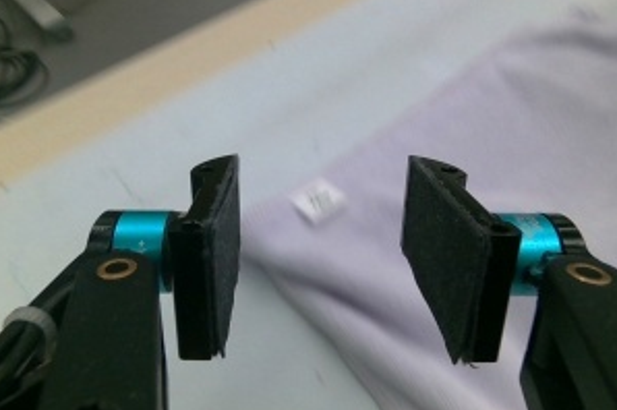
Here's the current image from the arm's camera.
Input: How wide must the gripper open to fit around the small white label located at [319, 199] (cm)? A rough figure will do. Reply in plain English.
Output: I'd say 2 centimetres.
